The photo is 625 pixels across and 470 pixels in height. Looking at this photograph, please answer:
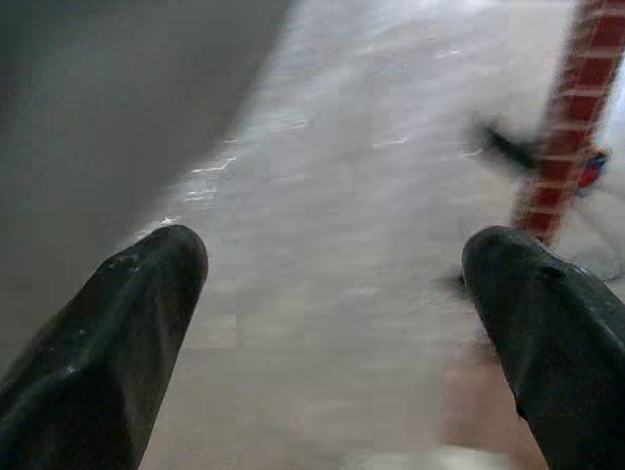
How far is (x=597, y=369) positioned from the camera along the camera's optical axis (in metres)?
0.062

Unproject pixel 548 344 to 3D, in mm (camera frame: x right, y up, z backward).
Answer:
(39, -18, -72)

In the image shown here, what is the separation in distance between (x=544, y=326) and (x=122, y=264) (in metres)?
0.073

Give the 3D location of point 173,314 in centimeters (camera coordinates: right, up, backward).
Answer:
(-2.8, -1.6, -8.6)

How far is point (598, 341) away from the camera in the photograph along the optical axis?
6.2cm

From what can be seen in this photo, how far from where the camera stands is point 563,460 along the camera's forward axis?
0.068 m

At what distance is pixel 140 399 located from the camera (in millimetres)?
71

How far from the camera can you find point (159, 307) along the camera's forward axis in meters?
0.078

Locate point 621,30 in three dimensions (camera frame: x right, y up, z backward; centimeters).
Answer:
(36.0, 23.9, -50.8)

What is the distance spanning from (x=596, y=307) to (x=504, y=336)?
22 mm

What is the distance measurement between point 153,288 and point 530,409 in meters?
0.068

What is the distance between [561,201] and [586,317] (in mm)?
570

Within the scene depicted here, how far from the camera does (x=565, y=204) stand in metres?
0.563

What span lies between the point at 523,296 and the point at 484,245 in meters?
0.021

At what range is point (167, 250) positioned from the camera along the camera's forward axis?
0.271ft

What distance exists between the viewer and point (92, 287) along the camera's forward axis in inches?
2.77

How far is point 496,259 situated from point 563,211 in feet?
1.806

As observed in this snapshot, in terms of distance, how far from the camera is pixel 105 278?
72 millimetres
